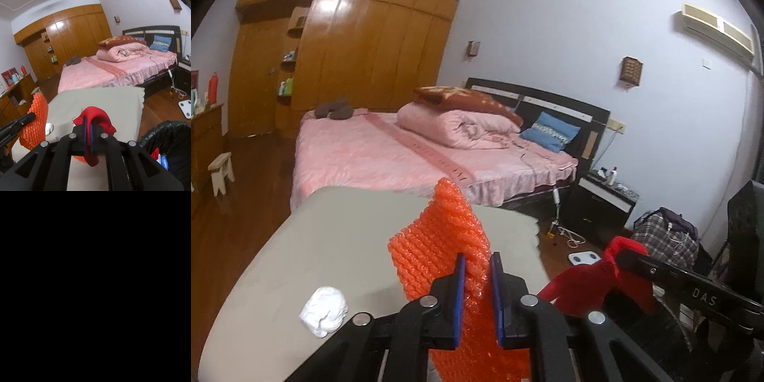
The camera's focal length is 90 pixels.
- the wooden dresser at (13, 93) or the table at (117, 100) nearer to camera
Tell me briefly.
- The table, by the look of it.
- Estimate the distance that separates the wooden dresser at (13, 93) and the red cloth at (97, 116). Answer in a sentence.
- I get 2.15 meters.
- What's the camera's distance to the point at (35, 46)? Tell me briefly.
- Around 2.71 meters.
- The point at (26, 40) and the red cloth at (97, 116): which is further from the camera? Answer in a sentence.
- My answer is the point at (26, 40).
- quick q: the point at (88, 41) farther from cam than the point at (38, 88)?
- yes
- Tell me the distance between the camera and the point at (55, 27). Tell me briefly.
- Somewhere near 2.27 meters.
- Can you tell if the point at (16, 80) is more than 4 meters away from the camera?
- no
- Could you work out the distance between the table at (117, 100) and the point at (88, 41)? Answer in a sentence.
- That's roughly 3.18 meters.
